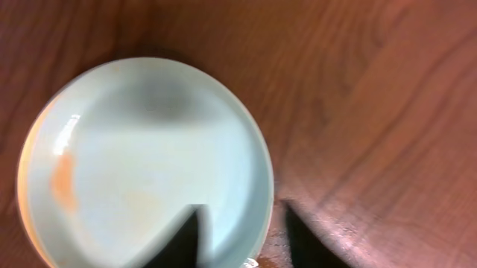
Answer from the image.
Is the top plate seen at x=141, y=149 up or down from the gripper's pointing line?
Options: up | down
down
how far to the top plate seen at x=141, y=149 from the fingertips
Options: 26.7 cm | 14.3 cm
14.3 cm
